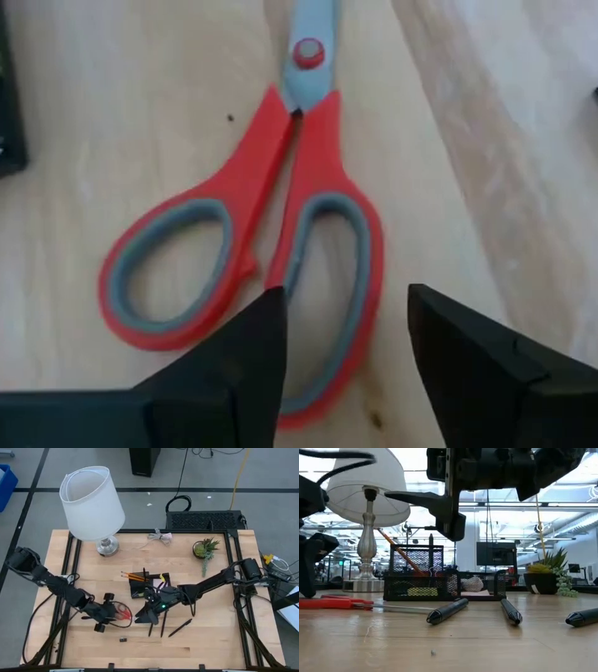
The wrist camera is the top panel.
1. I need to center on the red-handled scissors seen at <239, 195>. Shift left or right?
Left.
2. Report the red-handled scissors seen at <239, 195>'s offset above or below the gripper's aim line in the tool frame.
Up 23 millimetres.
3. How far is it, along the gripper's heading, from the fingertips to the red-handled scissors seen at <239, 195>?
Around 22 millimetres.
